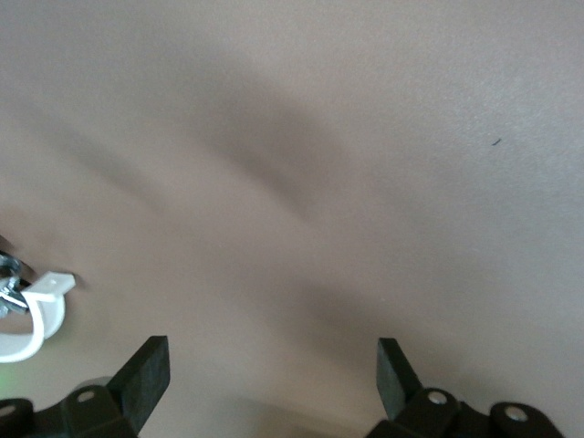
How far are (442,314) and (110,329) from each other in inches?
10.67

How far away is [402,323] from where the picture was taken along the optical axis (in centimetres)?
25.6

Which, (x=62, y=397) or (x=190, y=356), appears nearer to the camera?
(x=190, y=356)

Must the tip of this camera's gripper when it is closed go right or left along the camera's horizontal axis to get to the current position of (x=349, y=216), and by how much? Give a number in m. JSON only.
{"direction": "right", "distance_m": 0.044}

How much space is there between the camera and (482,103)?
0.175 metres

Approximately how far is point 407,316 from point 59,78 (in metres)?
0.266

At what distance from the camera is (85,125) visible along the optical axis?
0.692 feet

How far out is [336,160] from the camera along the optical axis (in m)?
0.201

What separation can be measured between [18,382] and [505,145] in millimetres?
489

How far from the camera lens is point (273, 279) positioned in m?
0.252

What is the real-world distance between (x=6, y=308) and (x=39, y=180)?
0.439 feet

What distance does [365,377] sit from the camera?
0.957ft

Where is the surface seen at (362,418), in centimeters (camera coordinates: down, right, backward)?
(17.9, 6.2, -32.1)

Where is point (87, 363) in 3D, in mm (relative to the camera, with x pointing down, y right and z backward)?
(135, -199, -336)

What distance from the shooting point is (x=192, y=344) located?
0.985 ft

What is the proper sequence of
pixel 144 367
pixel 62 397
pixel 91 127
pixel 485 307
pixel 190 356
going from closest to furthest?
pixel 144 367
pixel 91 127
pixel 485 307
pixel 190 356
pixel 62 397

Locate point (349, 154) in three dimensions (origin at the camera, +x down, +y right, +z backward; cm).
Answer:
(-3.8, 3.0, -19.8)

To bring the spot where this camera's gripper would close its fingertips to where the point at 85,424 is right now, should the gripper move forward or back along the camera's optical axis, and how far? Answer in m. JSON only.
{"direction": "back", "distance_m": 0.076}

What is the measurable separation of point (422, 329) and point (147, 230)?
0.209m

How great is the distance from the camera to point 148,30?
17.9cm

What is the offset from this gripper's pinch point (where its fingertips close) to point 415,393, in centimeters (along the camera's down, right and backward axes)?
(-0.8, 4.9, 5.2)

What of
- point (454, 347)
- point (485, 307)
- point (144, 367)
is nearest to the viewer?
point (144, 367)

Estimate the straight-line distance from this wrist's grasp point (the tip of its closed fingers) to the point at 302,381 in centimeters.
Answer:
16.1

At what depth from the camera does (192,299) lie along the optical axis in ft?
0.894

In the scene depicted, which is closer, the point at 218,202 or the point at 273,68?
the point at 273,68

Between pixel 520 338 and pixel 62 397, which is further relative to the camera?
pixel 62 397

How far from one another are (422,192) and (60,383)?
0.397 m
